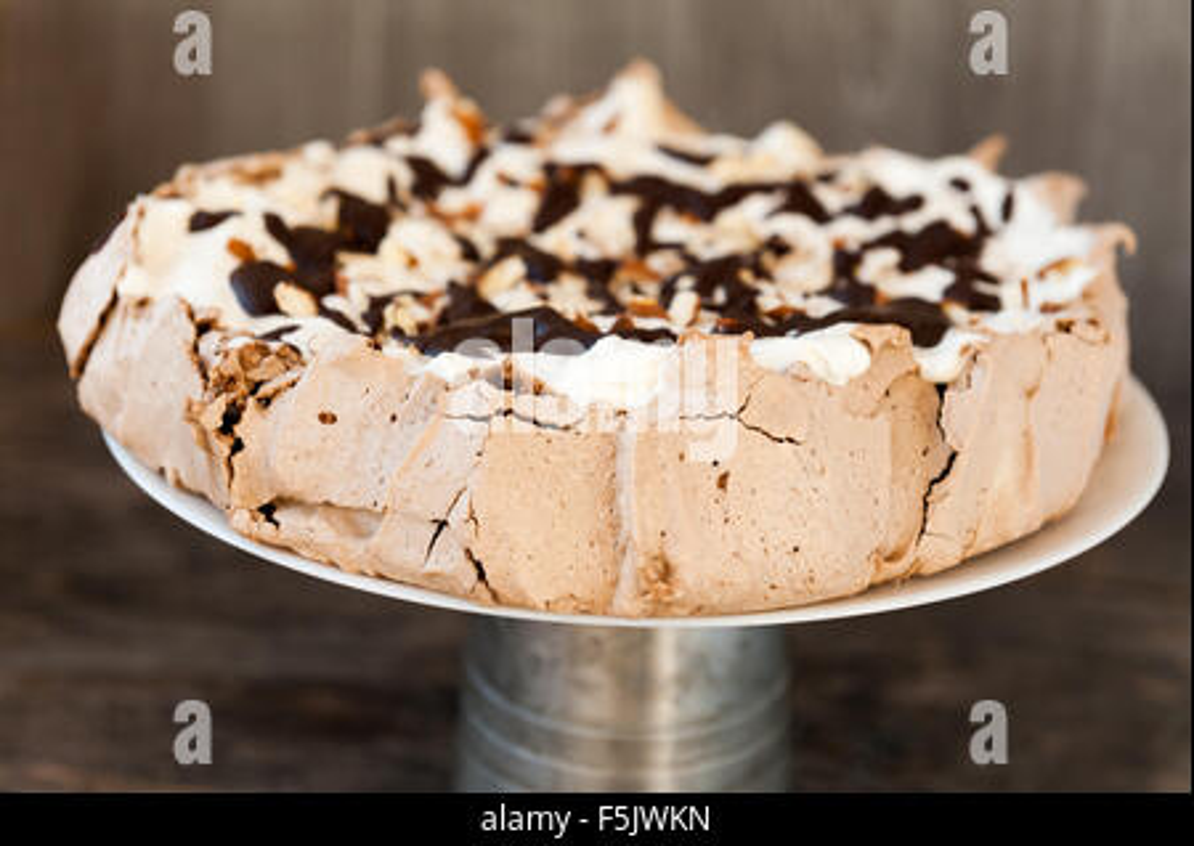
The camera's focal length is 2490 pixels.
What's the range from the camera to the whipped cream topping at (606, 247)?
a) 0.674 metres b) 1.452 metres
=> a) 0.674 metres
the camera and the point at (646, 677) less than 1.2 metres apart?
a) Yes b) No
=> a) Yes
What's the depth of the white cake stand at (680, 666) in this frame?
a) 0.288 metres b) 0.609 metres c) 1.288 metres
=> b) 0.609 metres
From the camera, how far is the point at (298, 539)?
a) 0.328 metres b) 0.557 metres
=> b) 0.557 metres
